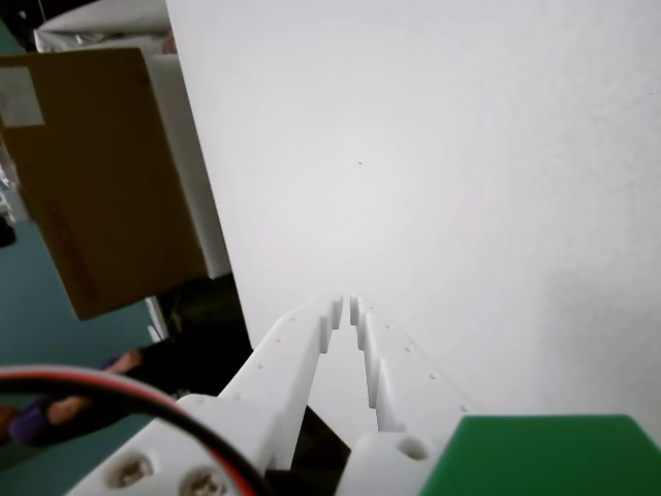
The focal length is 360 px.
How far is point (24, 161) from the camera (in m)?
0.599
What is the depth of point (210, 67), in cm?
31.4
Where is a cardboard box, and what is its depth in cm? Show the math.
Pixel: (104, 176)
Edge pixels: (59, 53), (133, 302)
Span in pixels = √((133 - 59)² + (302 - 53)²) = 260 px
Real span ≈ 46.5 cm
Depth = focal length × real span / span in pixels = 360 × 46.5 / 260 = 64.4 cm
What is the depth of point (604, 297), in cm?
12.0
